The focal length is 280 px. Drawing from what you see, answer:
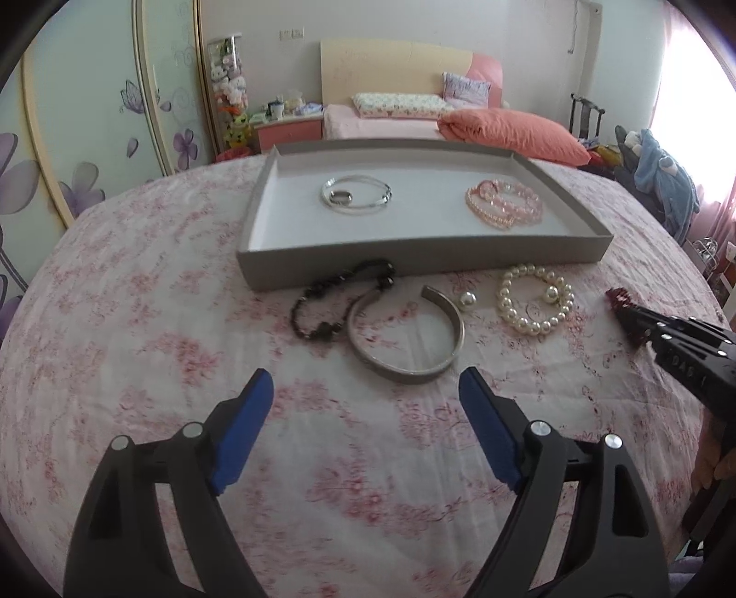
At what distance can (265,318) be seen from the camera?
0.169 m

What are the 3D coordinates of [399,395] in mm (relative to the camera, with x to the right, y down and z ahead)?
(17, 49, 139)

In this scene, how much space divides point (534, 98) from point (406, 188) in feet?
9.352

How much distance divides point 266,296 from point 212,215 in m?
0.141

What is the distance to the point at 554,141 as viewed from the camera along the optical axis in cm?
96.5

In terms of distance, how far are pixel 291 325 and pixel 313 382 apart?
4.0 cm

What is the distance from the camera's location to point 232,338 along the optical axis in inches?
6.20

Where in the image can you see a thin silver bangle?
[356, 196]

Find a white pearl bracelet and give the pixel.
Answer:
(536,301)

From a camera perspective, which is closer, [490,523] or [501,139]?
[490,523]

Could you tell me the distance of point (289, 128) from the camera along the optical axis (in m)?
1.579

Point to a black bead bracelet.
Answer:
(340, 299)

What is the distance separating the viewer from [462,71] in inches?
62.60

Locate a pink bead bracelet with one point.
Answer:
(503,204)

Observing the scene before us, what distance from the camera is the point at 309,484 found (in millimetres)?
108

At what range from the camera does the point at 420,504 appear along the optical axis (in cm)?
10.2

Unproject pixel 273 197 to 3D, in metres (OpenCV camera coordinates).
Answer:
(-0.095, -0.105, 0.263)

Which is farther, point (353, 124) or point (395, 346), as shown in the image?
point (353, 124)

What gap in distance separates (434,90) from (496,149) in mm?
2023

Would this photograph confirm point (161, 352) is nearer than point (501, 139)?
Yes

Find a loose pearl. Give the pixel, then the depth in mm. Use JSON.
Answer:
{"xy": [467, 299], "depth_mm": 171}

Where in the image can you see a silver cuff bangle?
(405, 338)

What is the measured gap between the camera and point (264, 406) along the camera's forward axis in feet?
0.327
